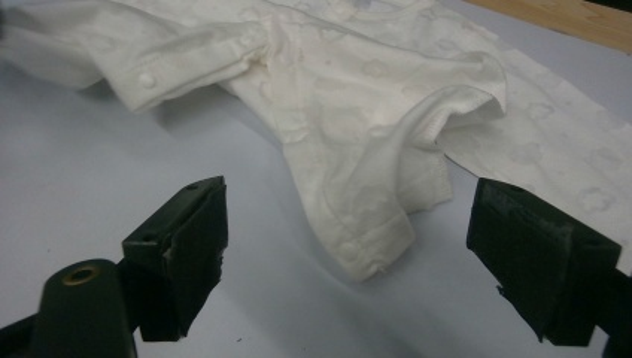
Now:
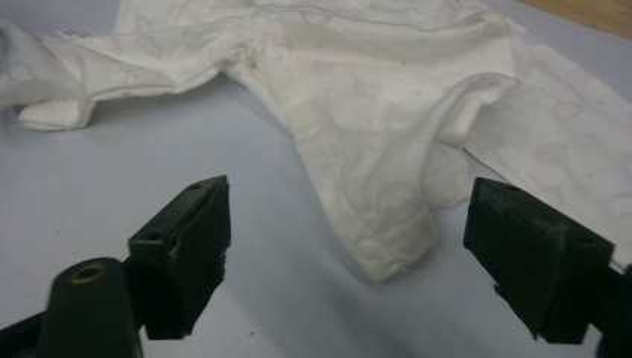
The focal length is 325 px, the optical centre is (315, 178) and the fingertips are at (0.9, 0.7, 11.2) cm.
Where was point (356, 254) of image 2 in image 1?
[336, 256]
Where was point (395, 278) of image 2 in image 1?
[375, 278]
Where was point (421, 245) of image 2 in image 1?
[397, 246]
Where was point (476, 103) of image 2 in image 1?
[446, 111]
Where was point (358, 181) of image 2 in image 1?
[338, 186]
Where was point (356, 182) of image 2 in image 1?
[336, 187]
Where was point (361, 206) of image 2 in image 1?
[340, 210]
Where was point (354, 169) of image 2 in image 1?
[335, 175]
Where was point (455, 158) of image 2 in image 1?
[434, 163]
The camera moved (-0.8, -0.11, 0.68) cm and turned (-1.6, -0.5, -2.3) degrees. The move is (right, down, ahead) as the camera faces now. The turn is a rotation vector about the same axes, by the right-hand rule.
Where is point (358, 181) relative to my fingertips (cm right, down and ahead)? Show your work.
In image 1: (338, 186)
Lens distortion: small
Corrected for the turn = (338, 186) rotated by (1.6, 0.5, 2.3) degrees = (341, 178)
Parallax in x = 341 − 358 = -17 px
Pixels from centre = 341 − 315 = 26 px
Depth = (focal length × move right − pixels from centre × move ahead) / parallax = (325 × (-0.8) − 26 × 0.68) / (-17) = (-260 − 17.68) / (-17) = -277.68 / (-17) = 16.3 cm
Right of the camera = (x − centre x) × depth / focal length = (358 − 315) × 16.3 / 325 = 2.2 cm
Down from the camera = (y − centre y) × depth / focal length = (181 − 178) × 16.3 / 325 = 0.2 cm
From the fingertips = (right, down, depth) − fingertips = (2.2, 0.2, 16.3) − (0.9, 0.7, 11.2) = (1.3, -0.5, 5.1) cm
Between the fingers? no
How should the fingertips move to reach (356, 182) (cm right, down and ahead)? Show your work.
In image 1: (336, 187)
Lens distortion: small, but there's too little parallax to triangulate reliably
Depth ≈ 15.9 cm
Right of the camera = (x − centre x) × depth / focal length = (356 − 315) × 15.9 / 325 = 2.0 cm
Down from the camera = (y − centre y) × depth / focal length = (182 − 178) × 15.9 / 325 = 0.2 cm
From the fingertips = (right, down, depth) − fingertips = (2.0, 0.2, 15.9) − (0.9, 0.7, 11.2) = (1.1, -0.5, 4.7) cm
Between the fingers? no
